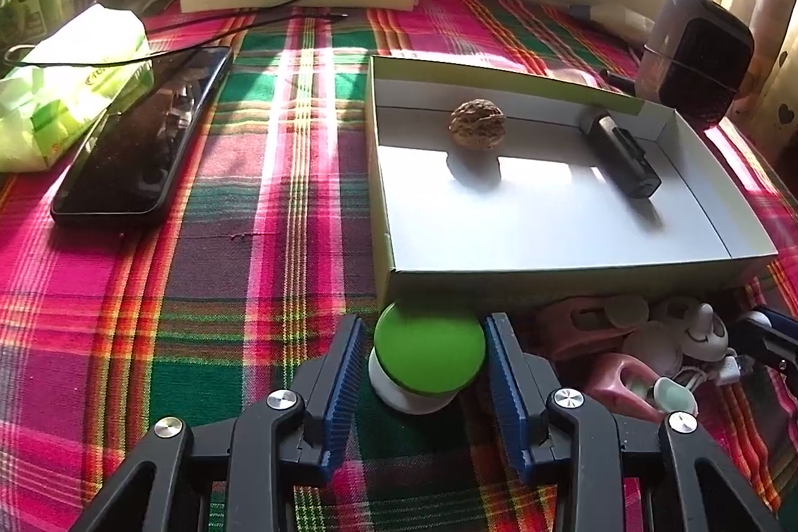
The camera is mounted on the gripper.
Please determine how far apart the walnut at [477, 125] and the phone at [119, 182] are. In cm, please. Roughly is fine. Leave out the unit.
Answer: 19
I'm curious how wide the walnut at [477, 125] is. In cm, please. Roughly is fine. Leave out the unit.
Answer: 3
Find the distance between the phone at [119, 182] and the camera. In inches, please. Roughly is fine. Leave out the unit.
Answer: 6
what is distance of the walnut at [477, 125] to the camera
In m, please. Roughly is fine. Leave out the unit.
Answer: 0.20
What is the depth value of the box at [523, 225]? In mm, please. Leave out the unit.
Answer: 188
